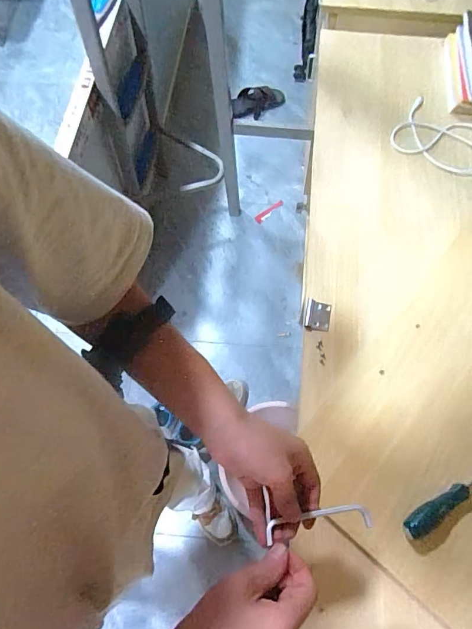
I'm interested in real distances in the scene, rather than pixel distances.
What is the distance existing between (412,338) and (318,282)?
0.17 meters

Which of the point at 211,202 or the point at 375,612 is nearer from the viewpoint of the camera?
the point at 375,612

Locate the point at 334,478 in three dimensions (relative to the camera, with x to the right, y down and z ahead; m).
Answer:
(0.130, 0.217, 0.533)

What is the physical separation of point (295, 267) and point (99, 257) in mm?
1181

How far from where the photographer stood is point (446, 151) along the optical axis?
28.85 inches

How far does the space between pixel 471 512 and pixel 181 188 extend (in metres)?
1.23

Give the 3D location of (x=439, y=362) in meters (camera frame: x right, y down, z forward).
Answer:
(0.301, 0.070, 0.585)

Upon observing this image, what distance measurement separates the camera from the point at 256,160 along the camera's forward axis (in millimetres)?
1663

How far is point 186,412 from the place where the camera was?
37.8cm

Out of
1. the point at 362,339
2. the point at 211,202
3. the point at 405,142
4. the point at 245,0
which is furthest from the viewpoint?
the point at 245,0

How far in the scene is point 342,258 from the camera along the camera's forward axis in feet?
2.18

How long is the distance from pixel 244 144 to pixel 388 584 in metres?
1.54

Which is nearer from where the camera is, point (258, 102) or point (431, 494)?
point (431, 494)

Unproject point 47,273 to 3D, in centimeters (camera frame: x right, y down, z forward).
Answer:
(-12.6, -2.8, 28.6)

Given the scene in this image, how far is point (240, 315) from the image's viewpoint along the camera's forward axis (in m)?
1.45

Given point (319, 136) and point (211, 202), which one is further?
point (211, 202)

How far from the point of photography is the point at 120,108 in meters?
1.02

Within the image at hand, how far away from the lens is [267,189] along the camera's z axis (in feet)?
5.26

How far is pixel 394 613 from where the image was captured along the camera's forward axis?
1.578 ft

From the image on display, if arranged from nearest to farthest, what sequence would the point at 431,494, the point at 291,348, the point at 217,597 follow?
the point at 217,597 → the point at 431,494 → the point at 291,348

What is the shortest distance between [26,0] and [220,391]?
100.75 inches

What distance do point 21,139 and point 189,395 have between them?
9.18 inches

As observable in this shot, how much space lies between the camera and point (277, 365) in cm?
137.2
